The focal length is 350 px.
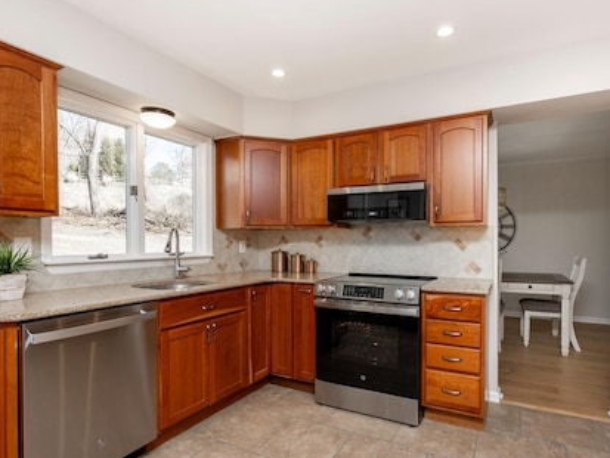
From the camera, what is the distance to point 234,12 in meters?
2.13

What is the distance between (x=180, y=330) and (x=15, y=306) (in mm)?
808

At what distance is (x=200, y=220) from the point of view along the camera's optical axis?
3338 mm

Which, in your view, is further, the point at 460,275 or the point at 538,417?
the point at 460,275

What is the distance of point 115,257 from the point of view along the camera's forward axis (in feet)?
8.53

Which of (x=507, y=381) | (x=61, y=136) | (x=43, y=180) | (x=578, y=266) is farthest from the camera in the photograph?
(x=578, y=266)

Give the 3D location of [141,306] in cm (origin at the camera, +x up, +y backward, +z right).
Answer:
(-44, -201, -89)

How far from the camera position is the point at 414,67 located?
267 cm

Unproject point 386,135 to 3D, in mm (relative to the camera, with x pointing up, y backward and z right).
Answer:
(734, -2831, 661)

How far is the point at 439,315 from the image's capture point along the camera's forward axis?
227cm

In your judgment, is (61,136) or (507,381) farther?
(507,381)

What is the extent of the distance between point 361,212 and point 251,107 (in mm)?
1405

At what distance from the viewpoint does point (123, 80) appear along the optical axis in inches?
91.7

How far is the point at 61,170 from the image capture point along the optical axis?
2.42 meters

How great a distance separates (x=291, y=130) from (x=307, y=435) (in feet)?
8.25

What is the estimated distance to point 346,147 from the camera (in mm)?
3024

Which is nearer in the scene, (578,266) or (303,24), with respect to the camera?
(303,24)

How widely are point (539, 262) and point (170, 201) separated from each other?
5475 mm

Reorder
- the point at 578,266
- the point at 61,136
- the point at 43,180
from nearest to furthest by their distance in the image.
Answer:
1. the point at 43,180
2. the point at 61,136
3. the point at 578,266

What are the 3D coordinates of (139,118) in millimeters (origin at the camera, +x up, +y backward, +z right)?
(807, -2803, -1217)

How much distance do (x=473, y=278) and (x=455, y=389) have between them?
91cm

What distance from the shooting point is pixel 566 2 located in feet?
6.12

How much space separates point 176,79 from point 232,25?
2.18 ft
